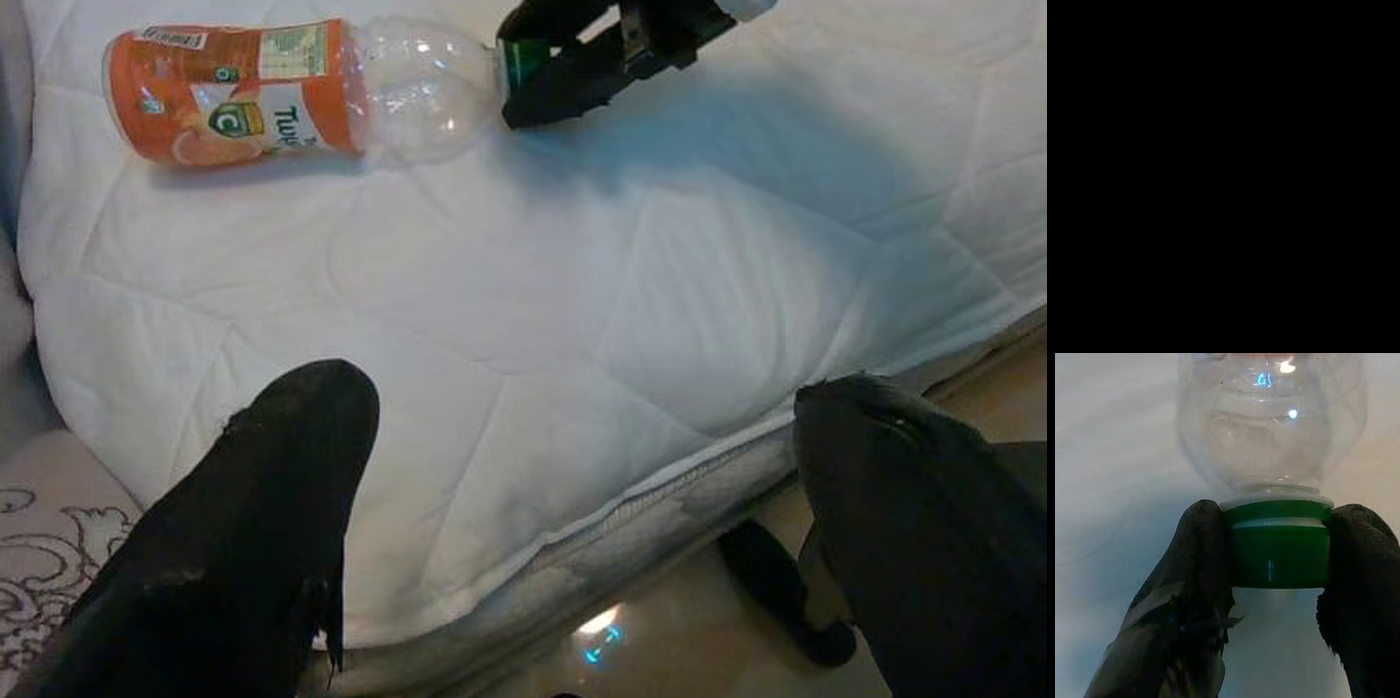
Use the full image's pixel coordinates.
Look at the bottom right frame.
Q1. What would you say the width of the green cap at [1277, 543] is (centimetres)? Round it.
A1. Approximately 2cm.

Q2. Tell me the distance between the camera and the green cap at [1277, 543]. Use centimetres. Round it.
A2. 8cm.

